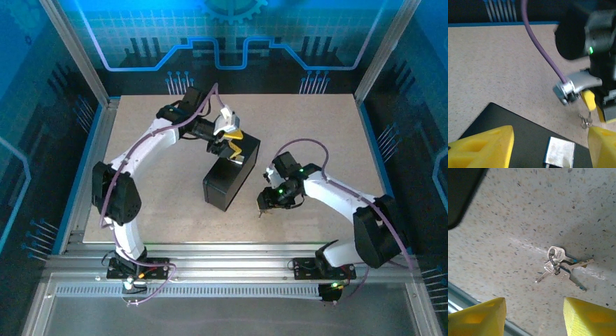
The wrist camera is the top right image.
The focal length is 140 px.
How far should the end effector advance along its axis to be level with the padlock @ <559, 153>? -> 0.023 m
Relative to my fingertips, how far to the side is the box @ <499, 116>? -> left: 0.065 m
How far in the gripper's pointing direction does the box @ <499, 116> lie beyond the fingertips? -> 0.067 m
alignment move for the padlock @ <559, 153>? -> right: 0.009 m, down: 0.052 m
